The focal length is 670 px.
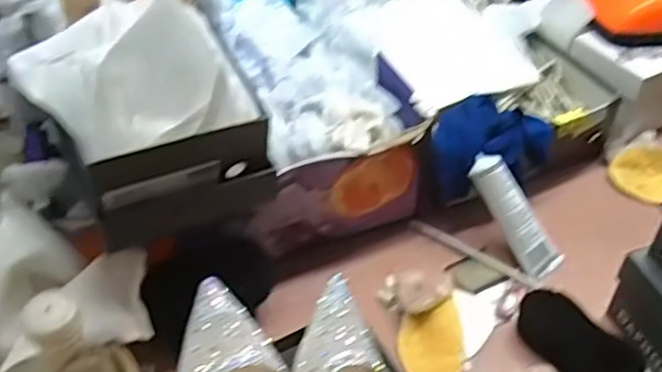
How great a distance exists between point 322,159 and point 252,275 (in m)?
0.143

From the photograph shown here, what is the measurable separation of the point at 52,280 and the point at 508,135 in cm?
47.7

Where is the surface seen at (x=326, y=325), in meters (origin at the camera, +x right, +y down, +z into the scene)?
(-0.003, 0.094, 0.448)

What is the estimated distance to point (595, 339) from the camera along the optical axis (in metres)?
0.645

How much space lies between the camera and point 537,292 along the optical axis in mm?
682

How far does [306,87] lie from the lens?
75.3 cm

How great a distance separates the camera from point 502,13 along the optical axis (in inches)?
35.99

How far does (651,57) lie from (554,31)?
0.126 m

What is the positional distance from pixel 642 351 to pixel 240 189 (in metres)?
0.423

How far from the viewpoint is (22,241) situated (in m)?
0.549

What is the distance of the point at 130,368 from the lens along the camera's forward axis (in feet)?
1.881

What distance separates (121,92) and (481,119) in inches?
16.27

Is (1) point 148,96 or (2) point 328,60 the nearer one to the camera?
(1) point 148,96

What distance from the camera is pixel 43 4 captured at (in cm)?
60.2

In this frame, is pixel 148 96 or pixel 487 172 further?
pixel 487 172

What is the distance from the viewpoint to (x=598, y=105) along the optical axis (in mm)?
827

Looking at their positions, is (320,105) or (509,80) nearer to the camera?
(320,105)

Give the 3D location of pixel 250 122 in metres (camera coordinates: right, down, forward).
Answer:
(-0.069, -0.054, 0.565)

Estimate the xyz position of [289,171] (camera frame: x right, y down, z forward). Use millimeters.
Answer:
(-42, -15, 675)

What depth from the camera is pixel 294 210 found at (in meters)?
0.697

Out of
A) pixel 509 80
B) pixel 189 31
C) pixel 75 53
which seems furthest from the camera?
pixel 509 80

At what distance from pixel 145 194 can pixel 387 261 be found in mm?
300

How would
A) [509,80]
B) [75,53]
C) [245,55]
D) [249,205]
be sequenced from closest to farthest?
[75,53] < [249,205] < [245,55] < [509,80]
